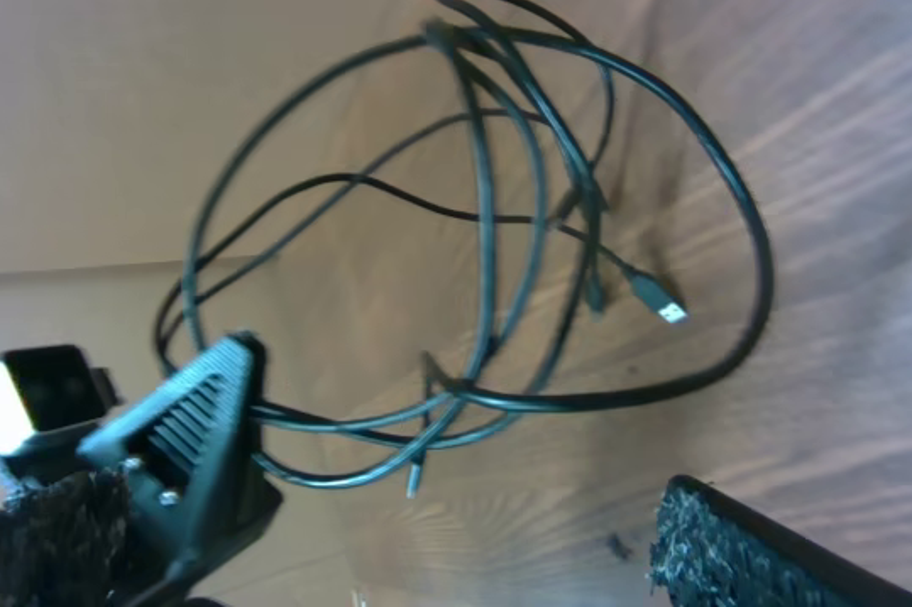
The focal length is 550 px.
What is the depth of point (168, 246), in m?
1.024
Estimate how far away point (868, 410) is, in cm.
26.8
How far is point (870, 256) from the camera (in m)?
0.258
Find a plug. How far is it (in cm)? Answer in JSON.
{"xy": [648, 291], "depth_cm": 36.0}
